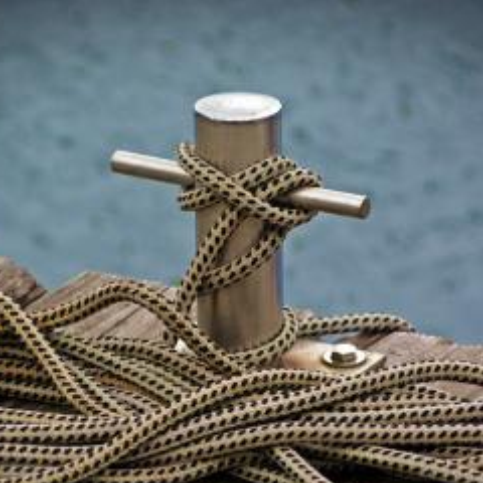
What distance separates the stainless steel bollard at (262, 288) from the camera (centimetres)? 174.2 cm
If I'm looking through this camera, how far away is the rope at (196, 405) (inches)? 65.2 in
